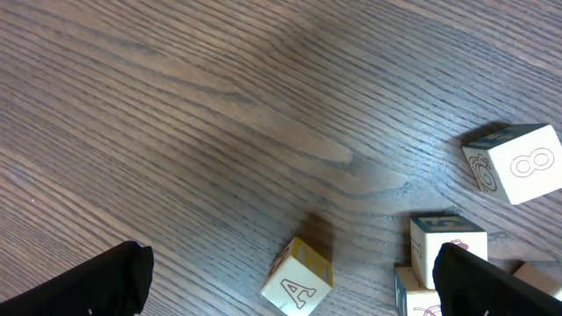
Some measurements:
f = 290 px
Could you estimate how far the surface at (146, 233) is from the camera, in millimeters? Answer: 206 mm
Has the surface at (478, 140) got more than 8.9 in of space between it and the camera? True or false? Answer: false
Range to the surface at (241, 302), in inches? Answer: 7.8 in
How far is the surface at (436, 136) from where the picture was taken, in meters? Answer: 0.170 m
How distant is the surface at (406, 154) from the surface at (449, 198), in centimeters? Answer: 3.7 cm
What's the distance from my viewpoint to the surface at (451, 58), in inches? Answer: 6.5 in
